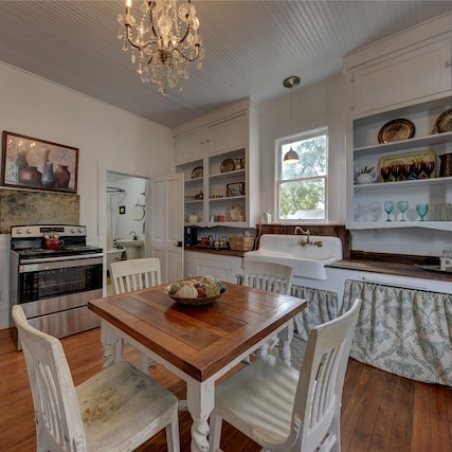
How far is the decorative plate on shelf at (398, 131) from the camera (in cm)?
240.6
